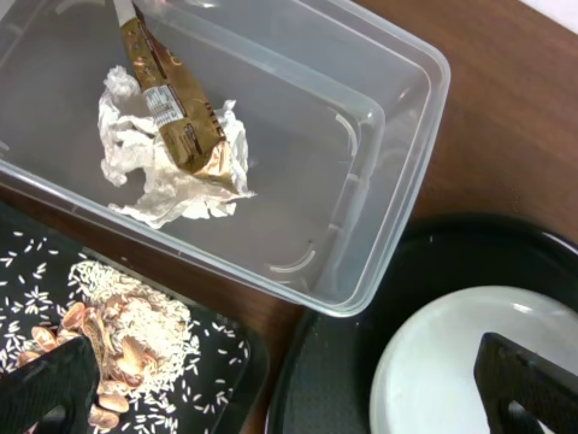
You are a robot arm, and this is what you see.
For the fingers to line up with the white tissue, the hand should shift 75 mm left.
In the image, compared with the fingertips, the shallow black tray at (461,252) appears higher.
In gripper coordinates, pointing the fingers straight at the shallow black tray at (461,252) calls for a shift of 152 mm right and 107 mm down.
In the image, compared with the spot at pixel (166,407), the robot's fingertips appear higher.
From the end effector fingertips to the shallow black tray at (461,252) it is 293 mm.
